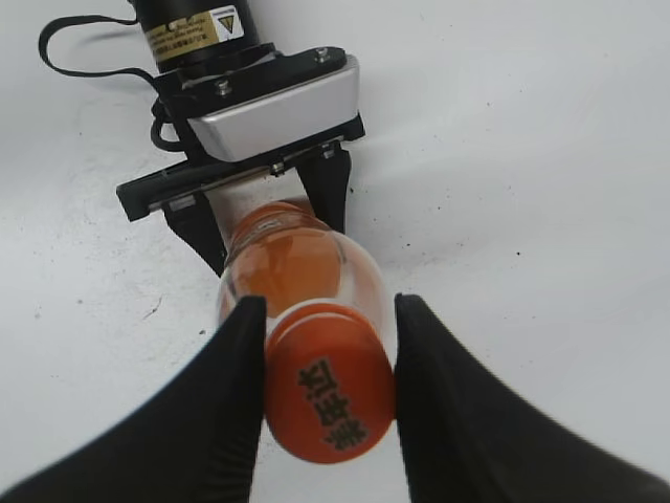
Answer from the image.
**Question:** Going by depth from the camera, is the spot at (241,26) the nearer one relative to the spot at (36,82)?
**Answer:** yes

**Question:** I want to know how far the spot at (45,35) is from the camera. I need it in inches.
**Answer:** About 11.1 inches from the camera.

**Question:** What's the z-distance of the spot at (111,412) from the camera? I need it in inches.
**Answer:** That's 13.3 inches.

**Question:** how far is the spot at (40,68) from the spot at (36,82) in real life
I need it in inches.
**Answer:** Around 0.3 inches, point to point.

